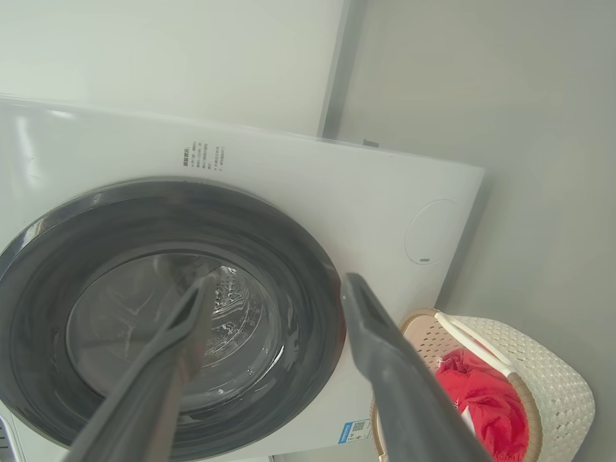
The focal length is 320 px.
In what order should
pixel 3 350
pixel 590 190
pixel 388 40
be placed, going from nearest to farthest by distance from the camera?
1. pixel 3 350
2. pixel 590 190
3. pixel 388 40

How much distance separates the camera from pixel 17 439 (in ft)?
1.120

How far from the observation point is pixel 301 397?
489mm

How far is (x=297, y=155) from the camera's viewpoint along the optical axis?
14.79 inches

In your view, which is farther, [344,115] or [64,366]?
[344,115]

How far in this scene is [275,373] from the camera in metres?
0.508

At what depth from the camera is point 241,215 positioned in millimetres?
346

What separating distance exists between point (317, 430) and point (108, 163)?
0.549m

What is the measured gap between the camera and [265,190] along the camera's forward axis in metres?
0.374

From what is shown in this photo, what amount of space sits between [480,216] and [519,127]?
13.9cm

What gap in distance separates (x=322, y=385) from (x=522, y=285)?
335 millimetres

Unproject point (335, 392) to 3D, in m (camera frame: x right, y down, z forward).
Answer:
(0.048, 0.283, 0.538)

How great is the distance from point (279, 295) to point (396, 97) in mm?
547

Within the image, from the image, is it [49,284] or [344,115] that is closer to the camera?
[49,284]

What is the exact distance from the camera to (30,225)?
0.280 metres

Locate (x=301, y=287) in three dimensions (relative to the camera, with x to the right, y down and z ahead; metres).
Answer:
(-0.009, 0.077, 0.424)

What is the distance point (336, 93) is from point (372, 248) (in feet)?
2.083

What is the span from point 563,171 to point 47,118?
1.910ft

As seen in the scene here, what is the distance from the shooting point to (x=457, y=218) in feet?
1.682

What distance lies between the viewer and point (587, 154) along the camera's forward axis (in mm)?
403

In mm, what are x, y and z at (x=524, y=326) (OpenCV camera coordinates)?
(322, 143, 486)

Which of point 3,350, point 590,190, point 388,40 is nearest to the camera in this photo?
point 3,350

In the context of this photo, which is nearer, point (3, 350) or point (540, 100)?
point (3, 350)
